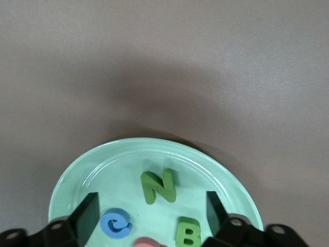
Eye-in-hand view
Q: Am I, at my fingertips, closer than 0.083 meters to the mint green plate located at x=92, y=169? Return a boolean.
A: true
